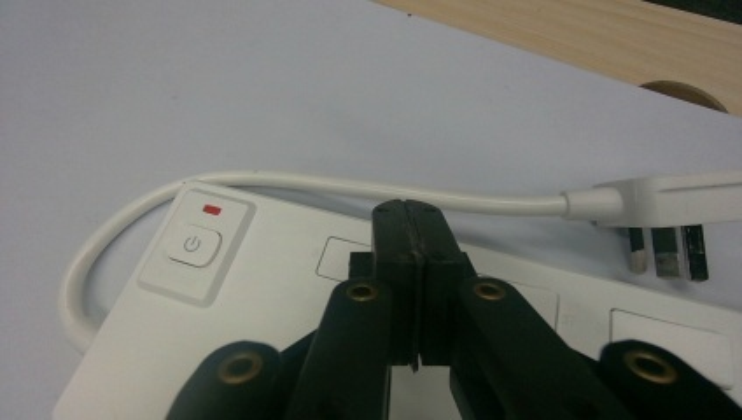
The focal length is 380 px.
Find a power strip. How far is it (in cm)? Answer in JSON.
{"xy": [240, 270], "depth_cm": 12.5}
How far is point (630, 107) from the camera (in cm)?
17.2
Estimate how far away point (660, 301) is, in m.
0.109
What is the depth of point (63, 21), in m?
0.241
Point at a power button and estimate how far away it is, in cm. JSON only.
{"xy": [195, 244], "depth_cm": 12.9}
